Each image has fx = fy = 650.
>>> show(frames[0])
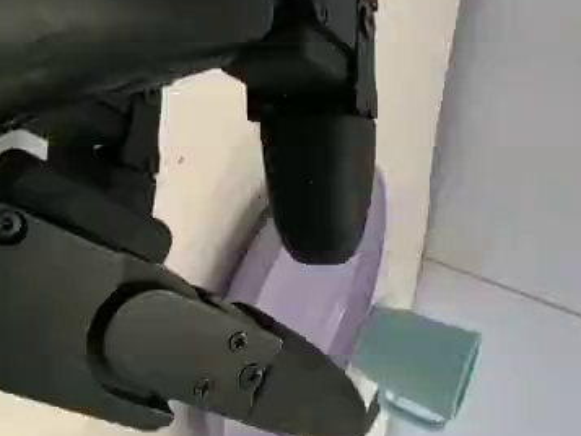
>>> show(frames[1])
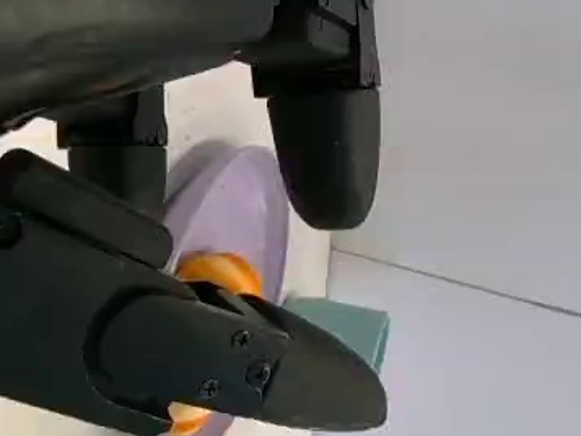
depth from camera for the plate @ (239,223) Roughly 44.3 cm
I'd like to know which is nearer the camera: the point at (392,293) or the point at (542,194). The point at (542,194)
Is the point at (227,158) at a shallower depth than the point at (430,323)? Yes
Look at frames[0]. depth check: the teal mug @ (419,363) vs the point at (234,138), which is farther The teal mug @ (419,363)
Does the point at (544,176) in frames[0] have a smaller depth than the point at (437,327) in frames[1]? Yes
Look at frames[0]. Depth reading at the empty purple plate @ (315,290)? Roughly 43.1 cm
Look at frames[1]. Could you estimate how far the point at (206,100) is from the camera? Roughly 38.8 cm
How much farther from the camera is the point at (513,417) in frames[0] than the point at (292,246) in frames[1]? 12.5 cm
